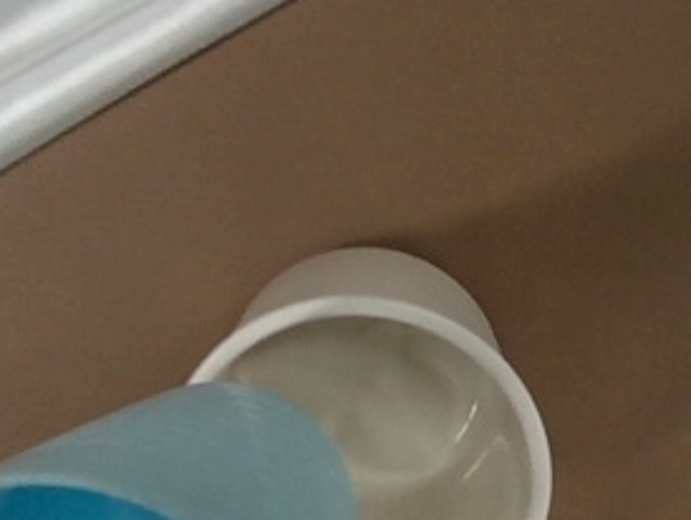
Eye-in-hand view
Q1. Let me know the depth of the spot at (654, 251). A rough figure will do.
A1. 12 inches, roughly.

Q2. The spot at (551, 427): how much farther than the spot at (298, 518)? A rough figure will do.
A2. Looks like 6 inches.

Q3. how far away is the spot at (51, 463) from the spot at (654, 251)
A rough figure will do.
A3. 9 inches or so.

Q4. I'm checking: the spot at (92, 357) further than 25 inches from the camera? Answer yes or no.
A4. no

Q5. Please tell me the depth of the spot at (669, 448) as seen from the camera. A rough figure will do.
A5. It's 12 inches away.

